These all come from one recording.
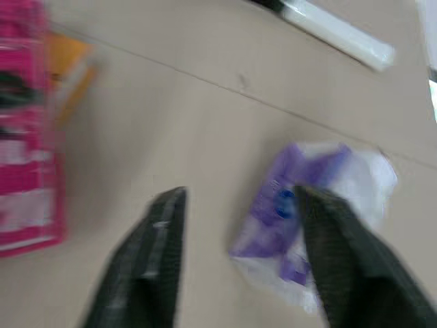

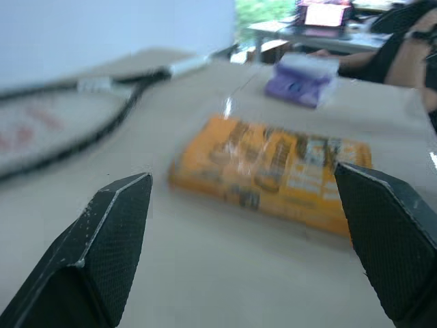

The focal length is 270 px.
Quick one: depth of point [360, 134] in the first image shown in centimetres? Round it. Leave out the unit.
33
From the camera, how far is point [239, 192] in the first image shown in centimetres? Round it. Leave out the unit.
25
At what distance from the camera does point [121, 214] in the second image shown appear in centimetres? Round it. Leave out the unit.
7
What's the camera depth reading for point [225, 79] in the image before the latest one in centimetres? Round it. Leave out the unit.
31
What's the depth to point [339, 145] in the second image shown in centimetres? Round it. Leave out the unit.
34
